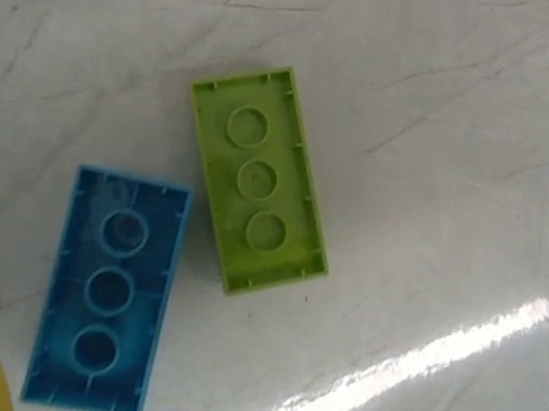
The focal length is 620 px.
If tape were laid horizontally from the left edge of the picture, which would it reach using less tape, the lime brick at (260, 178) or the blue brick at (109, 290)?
the blue brick
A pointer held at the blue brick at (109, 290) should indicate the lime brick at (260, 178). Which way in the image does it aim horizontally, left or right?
right
